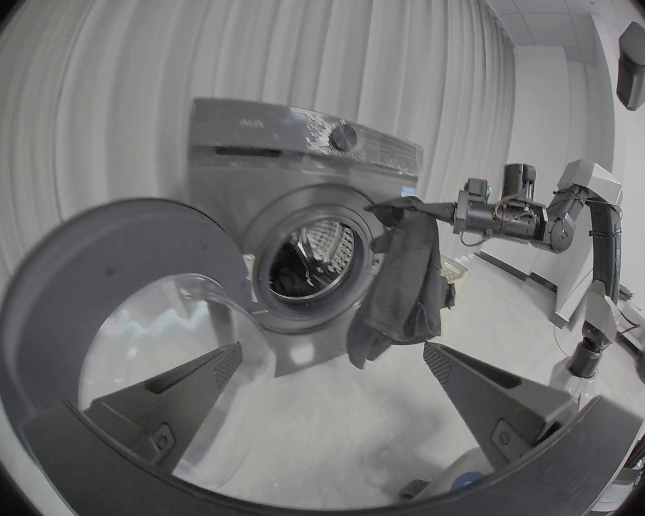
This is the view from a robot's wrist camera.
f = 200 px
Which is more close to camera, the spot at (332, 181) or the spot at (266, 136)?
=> The spot at (266, 136)
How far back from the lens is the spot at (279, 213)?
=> 0.401 meters
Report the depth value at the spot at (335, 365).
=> 0.751 meters
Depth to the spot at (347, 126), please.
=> 0.356 meters
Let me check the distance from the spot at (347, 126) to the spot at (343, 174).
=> 0.106 meters
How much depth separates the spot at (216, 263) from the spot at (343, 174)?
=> 0.139 meters
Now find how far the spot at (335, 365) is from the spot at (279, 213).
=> 0.658 meters
